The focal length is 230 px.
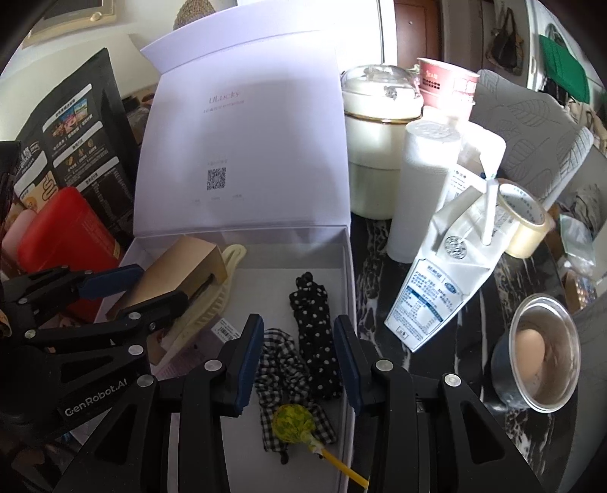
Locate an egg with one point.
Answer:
[538, 348]

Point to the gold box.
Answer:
(178, 273)

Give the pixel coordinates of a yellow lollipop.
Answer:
(292, 422)

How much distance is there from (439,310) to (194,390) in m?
0.126

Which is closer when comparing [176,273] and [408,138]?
[408,138]

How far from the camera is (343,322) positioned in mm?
109

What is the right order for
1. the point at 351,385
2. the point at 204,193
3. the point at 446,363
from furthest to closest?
the point at 204,193
the point at 446,363
the point at 351,385

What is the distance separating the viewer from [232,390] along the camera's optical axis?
0.069m

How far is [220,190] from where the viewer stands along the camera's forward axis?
186mm

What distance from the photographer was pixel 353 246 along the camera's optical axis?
236 mm

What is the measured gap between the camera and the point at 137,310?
0.104 metres

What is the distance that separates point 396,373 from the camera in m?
0.071

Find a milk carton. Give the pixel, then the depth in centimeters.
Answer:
(444, 273), 9.9 centimeters

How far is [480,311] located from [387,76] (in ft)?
0.757

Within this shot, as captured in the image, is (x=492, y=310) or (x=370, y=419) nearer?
(x=370, y=419)

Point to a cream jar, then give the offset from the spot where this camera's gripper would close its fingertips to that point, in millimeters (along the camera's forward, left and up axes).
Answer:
[379,144], offset (44, -68, 134)

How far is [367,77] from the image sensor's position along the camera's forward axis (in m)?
0.150

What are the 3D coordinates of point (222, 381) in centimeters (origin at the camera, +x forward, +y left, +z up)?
(7.3, 2.7, -4.4)

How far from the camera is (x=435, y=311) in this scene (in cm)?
11.7

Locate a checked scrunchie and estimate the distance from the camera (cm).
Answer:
[280,368], 14.7 cm

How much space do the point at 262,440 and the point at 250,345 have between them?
0.105 metres

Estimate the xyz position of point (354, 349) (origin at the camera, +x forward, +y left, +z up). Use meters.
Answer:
(0.088, -0.023, -0.037)

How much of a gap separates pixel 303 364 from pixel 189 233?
148 mm
